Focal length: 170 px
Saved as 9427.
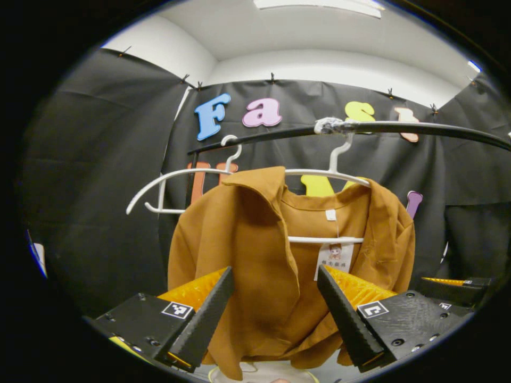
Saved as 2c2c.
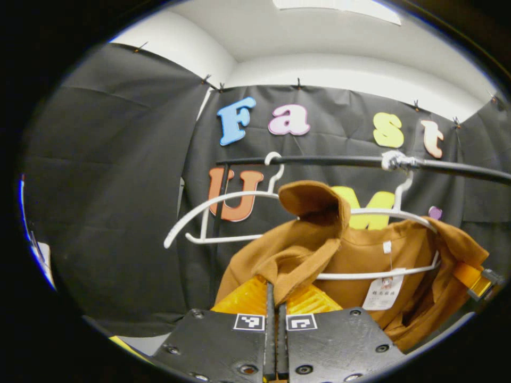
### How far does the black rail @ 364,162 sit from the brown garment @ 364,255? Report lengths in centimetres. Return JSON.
{"answer_cm": 14.3}

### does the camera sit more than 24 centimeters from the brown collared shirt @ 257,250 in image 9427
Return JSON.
{"answer": false}

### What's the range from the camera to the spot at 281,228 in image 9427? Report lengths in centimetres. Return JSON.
{"answer_cm": 17.6}

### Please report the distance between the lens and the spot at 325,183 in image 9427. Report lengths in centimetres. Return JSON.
{"answer_cm": 68.5}

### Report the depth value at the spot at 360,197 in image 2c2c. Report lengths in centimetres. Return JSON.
{"answer_cm": 62.9}

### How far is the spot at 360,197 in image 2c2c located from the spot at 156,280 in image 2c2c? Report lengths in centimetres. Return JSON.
{"answer_cm": 116.0}

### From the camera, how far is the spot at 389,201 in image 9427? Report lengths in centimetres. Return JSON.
{"answer_cm": 16.7}

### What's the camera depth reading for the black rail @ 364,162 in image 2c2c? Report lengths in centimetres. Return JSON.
{"answer_cm": 19.8}

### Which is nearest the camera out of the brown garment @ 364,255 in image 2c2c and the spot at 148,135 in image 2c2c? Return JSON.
{"answer": "brown garment @ 364,255 in image 2c2c"}

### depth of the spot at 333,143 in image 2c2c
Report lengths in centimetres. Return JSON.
{"answer_cm": 71.3}

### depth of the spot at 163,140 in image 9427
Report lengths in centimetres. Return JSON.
{"answer_cm": 90.4}

